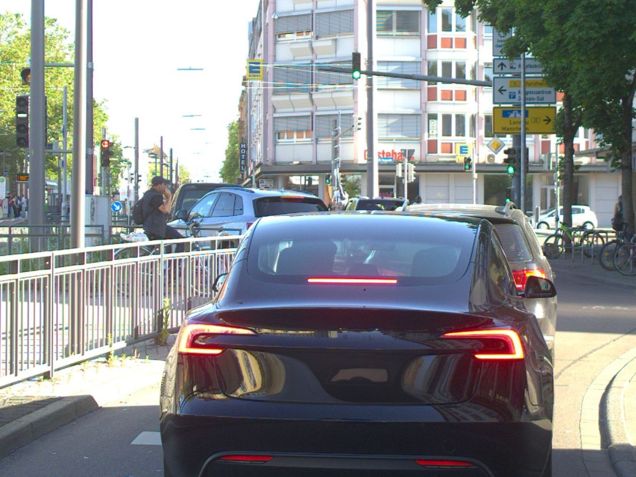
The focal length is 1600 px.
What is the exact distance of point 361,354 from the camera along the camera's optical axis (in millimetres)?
6851

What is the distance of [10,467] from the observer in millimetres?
8878

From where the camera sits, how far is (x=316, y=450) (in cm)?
684

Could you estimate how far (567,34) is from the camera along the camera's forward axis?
30116 millimetres

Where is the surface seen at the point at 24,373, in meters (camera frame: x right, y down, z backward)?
(-2.01, 0.92, -10.91)

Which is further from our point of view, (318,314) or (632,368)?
(632,368)

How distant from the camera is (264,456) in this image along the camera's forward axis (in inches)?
270

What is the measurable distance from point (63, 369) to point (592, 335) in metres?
7.71

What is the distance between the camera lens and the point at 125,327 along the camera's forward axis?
43.3 ft

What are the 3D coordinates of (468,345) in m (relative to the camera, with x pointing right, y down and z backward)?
(0.65, 0.46, -6.89)

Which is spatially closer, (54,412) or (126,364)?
(54,412)

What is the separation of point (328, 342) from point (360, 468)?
55 centimetres

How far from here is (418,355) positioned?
6.80 meters

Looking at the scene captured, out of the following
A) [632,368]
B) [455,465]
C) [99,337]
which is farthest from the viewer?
[632,368]

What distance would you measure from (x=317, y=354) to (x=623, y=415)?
4.90m

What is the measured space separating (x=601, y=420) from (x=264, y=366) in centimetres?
490

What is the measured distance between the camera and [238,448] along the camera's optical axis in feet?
22.7

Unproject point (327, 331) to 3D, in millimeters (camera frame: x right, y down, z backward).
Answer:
(41, 392, -6822)

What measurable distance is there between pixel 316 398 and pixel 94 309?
582 cm

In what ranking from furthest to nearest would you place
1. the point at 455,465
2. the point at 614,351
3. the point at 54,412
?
the point at 614,351, the point at 54,412, the point at 455,465

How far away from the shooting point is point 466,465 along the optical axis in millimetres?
6763

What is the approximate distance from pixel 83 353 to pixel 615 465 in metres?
4.67

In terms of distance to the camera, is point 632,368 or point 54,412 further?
point 632,368
